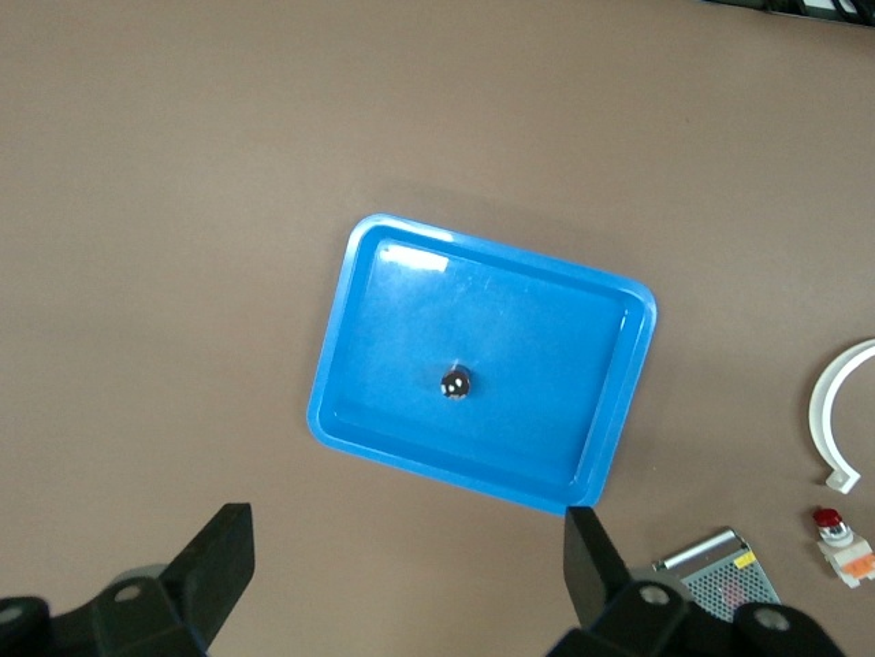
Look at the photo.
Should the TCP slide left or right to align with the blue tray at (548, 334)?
right
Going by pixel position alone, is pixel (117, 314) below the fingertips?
no
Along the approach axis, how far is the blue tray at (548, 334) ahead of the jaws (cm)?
42.9
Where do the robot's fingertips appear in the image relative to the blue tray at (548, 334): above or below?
below
